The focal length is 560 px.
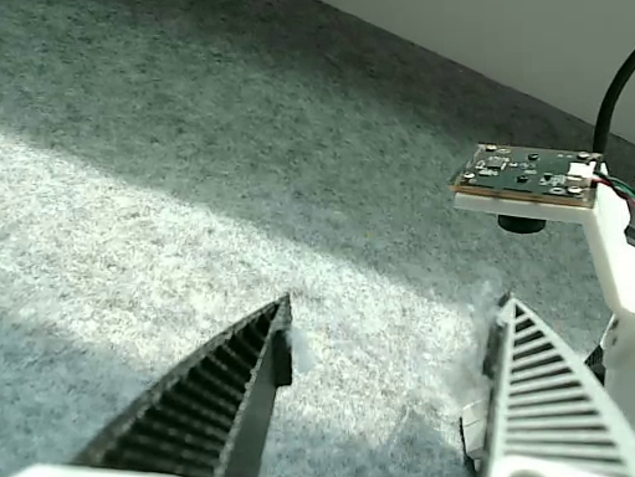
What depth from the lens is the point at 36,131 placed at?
0.797 ft

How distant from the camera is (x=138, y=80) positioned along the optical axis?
287 millimetres

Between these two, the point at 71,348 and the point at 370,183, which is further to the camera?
the point at 370,183

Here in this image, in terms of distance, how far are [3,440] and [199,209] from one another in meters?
0.116

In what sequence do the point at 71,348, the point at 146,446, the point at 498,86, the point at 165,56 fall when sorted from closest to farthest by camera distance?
the point at 146,446 → the point at 71,348 → the point at 165,56 → the point at 498,86

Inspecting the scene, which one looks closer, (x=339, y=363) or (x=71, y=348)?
(x=71, y=348)

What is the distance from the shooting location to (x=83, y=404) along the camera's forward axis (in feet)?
0.595

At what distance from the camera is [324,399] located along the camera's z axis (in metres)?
0.212

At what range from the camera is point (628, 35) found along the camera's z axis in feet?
1.298

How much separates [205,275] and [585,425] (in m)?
0.165

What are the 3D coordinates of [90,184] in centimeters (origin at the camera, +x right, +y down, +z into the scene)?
(-9.5, -2.3, 23.5)

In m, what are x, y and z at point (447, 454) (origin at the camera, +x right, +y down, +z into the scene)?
(0.050, 0.083, 0.216)

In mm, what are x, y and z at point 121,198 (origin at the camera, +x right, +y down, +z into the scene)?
(-82, -17, 237)

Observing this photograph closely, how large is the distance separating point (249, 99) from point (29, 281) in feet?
0.511

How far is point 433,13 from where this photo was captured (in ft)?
1.336

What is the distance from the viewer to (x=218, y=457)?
0.286ft

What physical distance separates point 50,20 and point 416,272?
0.747 feet

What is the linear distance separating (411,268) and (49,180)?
165 millimetres

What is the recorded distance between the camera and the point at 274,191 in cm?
27.1

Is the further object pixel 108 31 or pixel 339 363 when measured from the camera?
pixel 108 31

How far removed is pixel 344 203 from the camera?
0.933ft

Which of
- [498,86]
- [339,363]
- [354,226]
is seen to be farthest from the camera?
[498,86]

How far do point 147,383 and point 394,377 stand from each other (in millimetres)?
97
